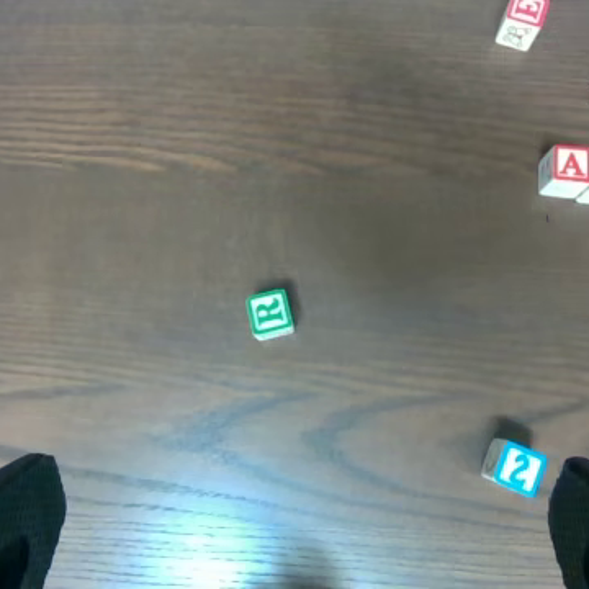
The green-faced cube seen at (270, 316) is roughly 31 mm across.
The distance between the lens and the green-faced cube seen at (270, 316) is 389 mm.
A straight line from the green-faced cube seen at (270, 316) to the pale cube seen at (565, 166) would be 252 mm long.
